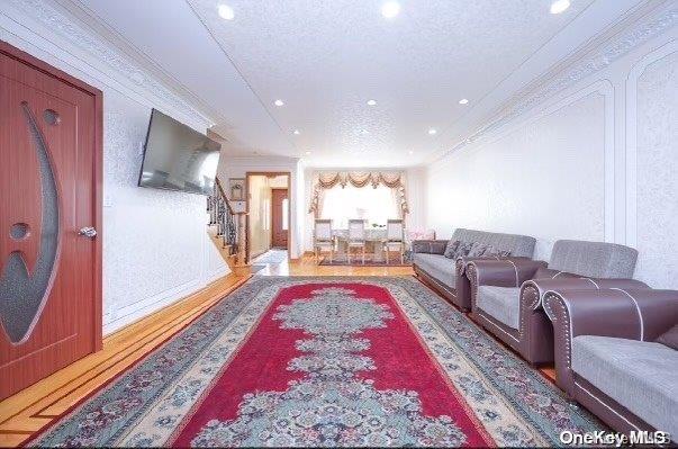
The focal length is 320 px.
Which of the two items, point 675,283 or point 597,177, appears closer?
point 675,283

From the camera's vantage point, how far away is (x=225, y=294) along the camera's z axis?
15.2ft

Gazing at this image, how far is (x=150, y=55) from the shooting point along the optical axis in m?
3.07

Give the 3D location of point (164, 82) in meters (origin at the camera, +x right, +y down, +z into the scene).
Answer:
(-2.00, -1.62, 3.67)

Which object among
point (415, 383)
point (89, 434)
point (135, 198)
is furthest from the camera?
point (135, 198)

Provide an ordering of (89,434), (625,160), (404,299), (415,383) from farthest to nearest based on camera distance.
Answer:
(404,299) > (625,160) > (415,383) > (89,434)

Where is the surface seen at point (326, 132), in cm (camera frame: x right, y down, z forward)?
(-22, -166, 577)

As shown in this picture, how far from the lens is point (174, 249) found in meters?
4.32

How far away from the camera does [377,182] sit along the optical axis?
9820 millimetres

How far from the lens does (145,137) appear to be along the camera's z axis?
11.8ft

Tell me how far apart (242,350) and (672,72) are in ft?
12.8

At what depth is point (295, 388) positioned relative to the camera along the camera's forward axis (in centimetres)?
205

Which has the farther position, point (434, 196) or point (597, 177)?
point (434, 196)

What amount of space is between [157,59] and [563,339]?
13.3 ft

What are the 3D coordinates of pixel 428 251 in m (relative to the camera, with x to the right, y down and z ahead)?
(1.73, 0.52, 6.17)

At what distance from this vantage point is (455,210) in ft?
22.9

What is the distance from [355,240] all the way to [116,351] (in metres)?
5.94

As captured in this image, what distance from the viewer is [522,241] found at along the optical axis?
13.1ft

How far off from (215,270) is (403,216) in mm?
5816

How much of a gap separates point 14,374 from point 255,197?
8641 mm

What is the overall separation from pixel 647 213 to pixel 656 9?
148 centimetres

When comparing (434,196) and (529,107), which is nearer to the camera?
(529,107)

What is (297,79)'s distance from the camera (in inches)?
140
